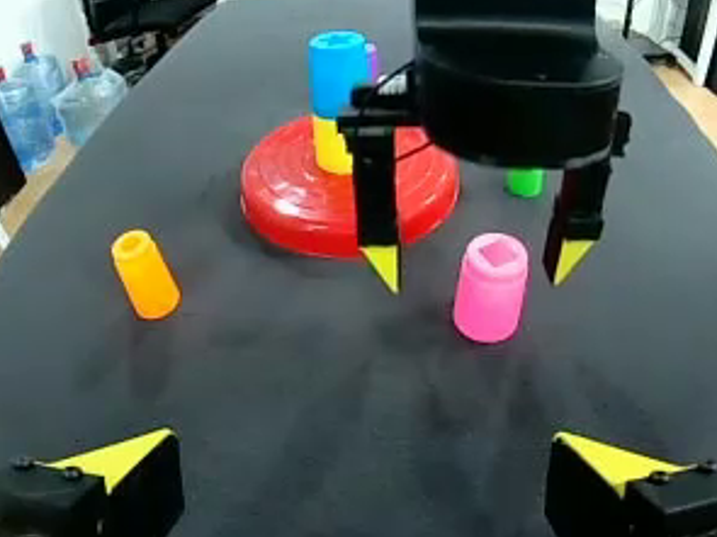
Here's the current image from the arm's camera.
Of the pink cylinder at (492,285) and the green cylinder at (523,183), the one sitting further away is the green cylinder.
Edge to edge, the pink cylinder at (492,285) spans 3.5 cm.
The overall length of the pink cylinder at (492,285) works out to 6.3 cm.
